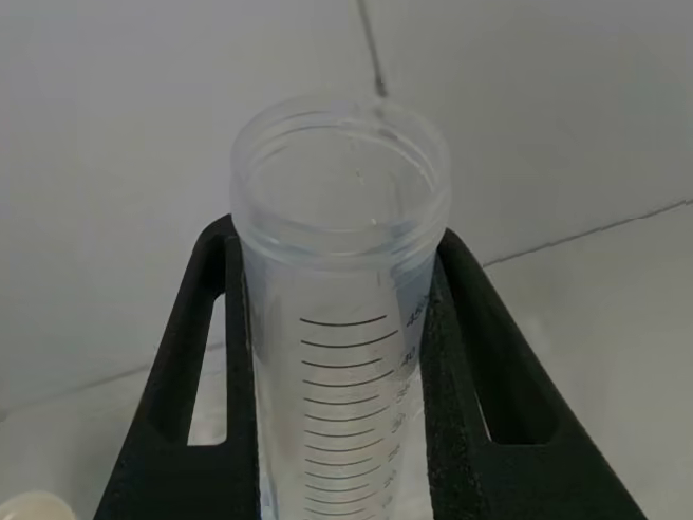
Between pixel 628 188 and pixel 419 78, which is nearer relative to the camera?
pixel 419 78

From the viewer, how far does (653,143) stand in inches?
18.56

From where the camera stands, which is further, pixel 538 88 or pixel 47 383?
pixel 47 383

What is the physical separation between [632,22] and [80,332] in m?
0.424

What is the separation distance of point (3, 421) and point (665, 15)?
578mm

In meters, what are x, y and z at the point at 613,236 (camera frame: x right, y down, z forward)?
(0.200, -0.018, 0.538)

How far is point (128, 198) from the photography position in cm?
41.3

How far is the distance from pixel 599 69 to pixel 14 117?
1.099ft

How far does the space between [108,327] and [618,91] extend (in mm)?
387

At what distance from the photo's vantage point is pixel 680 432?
0.442 m

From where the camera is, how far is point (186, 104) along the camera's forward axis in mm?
371

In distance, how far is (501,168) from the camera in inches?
18.17

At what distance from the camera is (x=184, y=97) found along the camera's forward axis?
0.367 m

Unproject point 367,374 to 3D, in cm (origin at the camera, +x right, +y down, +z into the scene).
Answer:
(0.3, 2.0, 11.9)

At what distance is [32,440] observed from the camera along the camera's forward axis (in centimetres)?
54.8

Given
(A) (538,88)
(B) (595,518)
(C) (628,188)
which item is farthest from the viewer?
(C) (628,188)

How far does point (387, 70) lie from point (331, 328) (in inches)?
11.70

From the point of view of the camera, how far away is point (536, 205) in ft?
1.630

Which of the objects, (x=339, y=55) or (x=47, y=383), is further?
(x=47, y=383)

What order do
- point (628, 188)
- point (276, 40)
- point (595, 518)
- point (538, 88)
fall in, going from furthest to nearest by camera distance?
point (628, 188), point (538, 88), point (276, 40), point (595, 518)

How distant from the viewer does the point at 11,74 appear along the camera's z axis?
33.3 cm

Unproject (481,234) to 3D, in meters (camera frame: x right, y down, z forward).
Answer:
(0.096, -0.019, 0.509)

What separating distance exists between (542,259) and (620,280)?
0.056 m
